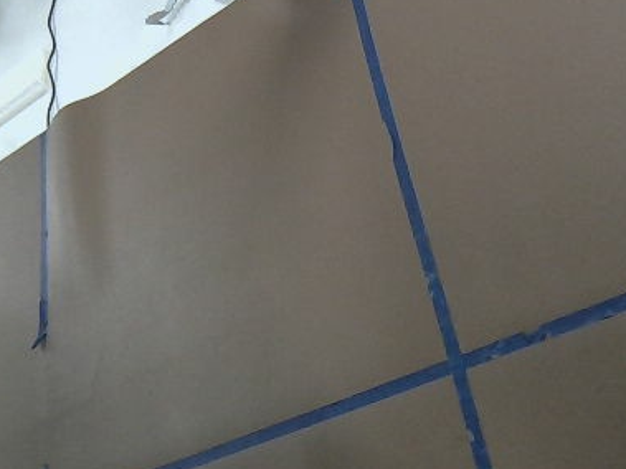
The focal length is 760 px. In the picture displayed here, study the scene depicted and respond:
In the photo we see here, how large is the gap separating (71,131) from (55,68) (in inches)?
11.79

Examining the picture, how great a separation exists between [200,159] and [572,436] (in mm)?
400

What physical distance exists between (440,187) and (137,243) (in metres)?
0.306

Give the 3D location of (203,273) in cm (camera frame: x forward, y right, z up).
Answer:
(64.3, -9.0, -3.2)

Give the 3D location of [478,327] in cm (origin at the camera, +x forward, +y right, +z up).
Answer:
(48.3, 10.5, -5.9)

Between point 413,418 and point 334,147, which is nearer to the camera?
point 413,418

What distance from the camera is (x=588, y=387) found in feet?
1.417

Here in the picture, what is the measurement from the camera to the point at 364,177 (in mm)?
571

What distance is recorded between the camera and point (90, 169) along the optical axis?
780mm

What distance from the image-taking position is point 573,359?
17.38 inches

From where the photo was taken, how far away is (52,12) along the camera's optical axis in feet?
3.686

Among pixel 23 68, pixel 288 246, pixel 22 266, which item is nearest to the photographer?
pixel 288 246

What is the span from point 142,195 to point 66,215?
0.359 feet

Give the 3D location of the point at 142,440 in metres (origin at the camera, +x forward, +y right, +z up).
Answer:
(0.629, -0.137, -0.166)

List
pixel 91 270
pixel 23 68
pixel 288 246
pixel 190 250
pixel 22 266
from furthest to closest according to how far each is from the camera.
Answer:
pixel 23 68 > pixel 22 266 > pixel 91 270 > pixel 190 250 > pixel 288 246

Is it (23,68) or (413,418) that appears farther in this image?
(23,68)

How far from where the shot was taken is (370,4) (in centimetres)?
61.7

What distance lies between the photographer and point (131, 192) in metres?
0.732

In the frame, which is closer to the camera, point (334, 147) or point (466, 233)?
point (466, 233)

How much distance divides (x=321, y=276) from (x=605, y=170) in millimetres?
217

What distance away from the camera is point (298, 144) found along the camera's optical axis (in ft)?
2.039

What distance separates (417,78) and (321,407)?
9.86 inches

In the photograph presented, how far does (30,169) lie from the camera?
0.846 m
